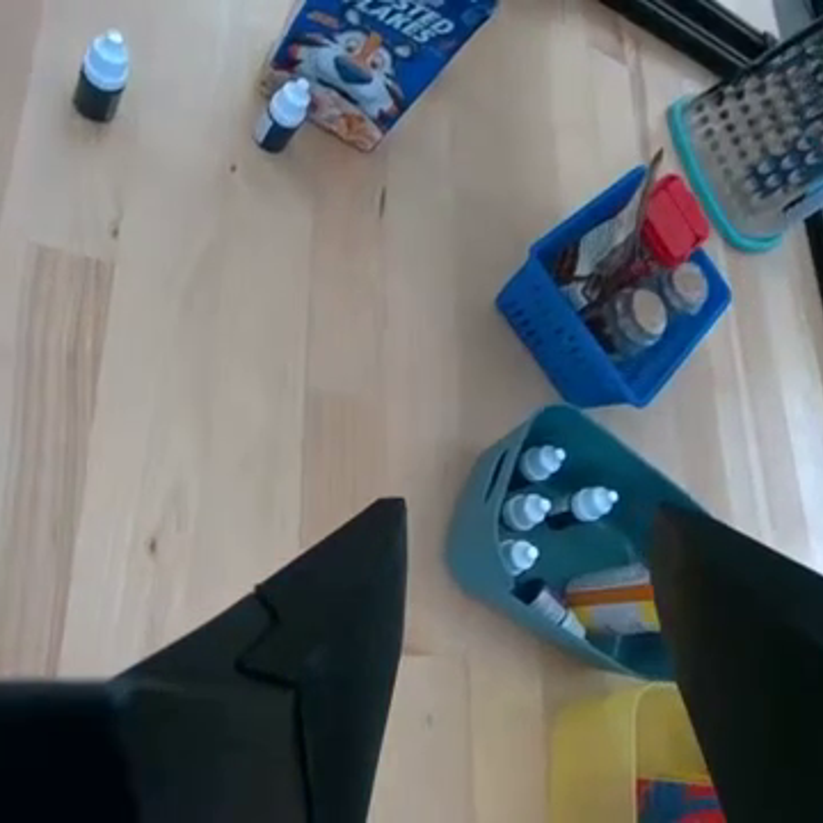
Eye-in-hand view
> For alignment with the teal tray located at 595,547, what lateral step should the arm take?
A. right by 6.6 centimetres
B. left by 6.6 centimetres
A. right by 6.6 centimetres
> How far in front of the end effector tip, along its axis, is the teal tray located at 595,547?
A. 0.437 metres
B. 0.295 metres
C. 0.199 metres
B. 0.295 metres
